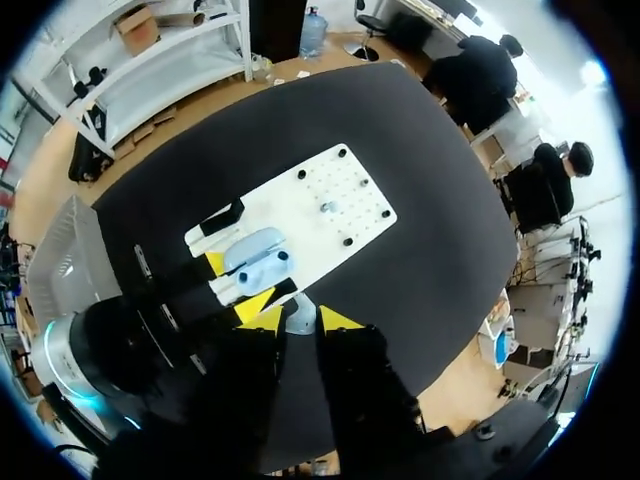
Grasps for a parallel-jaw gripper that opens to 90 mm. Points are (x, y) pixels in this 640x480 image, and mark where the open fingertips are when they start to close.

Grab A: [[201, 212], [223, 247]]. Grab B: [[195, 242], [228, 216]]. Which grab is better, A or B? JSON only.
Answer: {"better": "A", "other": "finger_hits_object"}

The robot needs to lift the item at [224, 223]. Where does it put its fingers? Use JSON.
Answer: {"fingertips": [[218, 209], [233, 233]]}

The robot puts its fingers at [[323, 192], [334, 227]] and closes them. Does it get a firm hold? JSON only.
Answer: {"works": true}

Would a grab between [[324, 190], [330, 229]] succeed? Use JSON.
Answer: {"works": true}

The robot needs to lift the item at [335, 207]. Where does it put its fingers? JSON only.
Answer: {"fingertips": [[329, 220], [330, 197]]}

